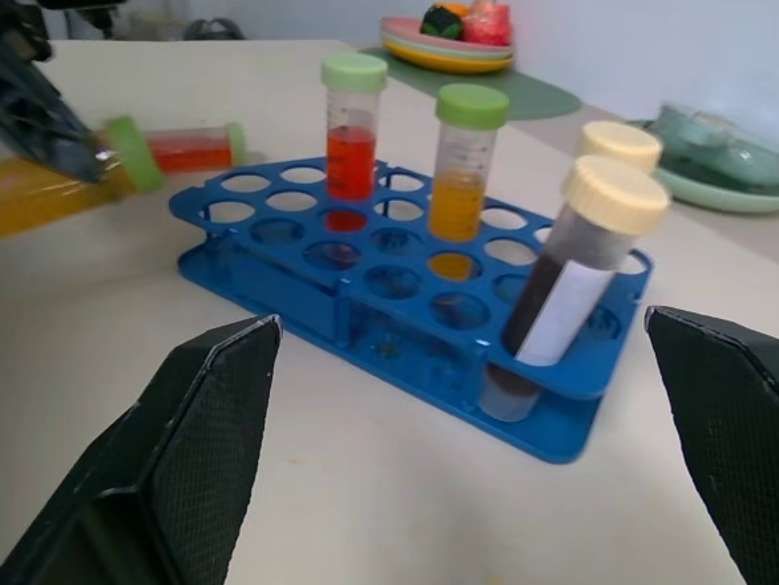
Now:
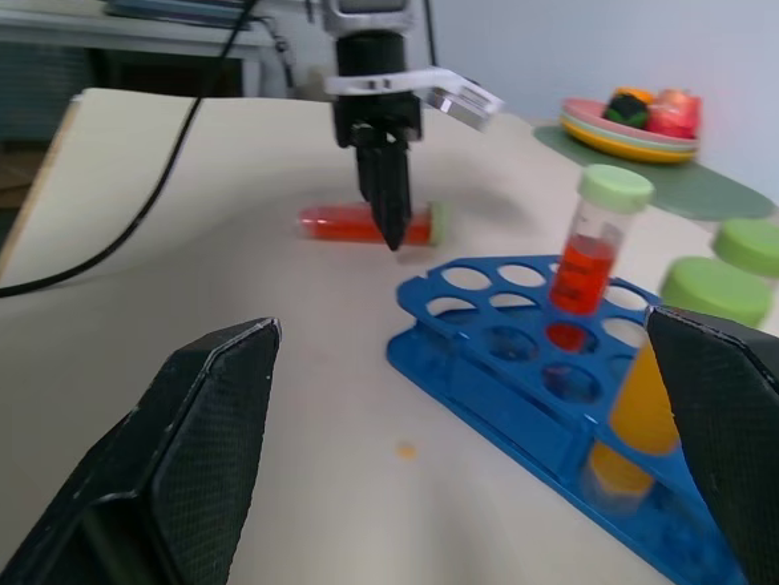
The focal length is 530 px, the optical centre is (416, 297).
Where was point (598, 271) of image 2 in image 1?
[358, 156]
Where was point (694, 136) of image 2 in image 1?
[507, 43]
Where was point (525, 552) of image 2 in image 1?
[301, 407]
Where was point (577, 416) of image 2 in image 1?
[334, 281]
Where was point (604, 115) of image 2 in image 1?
[420, 29]
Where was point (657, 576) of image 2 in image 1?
[421, 404]
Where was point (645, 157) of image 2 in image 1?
[466, 68]
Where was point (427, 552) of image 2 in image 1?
hidden
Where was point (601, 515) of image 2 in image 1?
[374, 366]
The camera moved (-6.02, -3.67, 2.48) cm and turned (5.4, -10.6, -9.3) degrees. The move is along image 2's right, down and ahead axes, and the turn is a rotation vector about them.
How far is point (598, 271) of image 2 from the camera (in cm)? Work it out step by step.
Match in image 1: (358, 156)
Lens distortion: small
With the camera's turn undone = (358, 156) rotated by (-5.4, 10.6, 9.3) degrees = (475, 209)
Parallax in x = 475 - 598 = -123 px
Pixels from centre = 475 - 416 = 59 px
Depth = (focal length * move right - pixels from centre * move ahead) / parallax = (530 * (-6.02) - 59 * 2.48) / (-123) = (-3190.6 - 146.32) / (-123) = -3336.92 / (-123) = 27.1 cm
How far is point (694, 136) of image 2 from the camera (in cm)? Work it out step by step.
Match in image 1: (507, 43)
Lens distortion: small
With the camera's turn undone = (507, 43) rotated by (-5.4, 10.6, 9.3) degrees = (644, 116)
Parallax in x = 644 - 694 = -50 px
Pixels from centre = 644 - 416 = 228 px
Depth = (focal length * move right - pixels from centre * move ahead) / parallax = (530 * (-6.02) - 228 * 2.48) / (-50) = (-3190.6 - 565.44) / (-50) = -3756.04 / (-50) = 75.1 cm
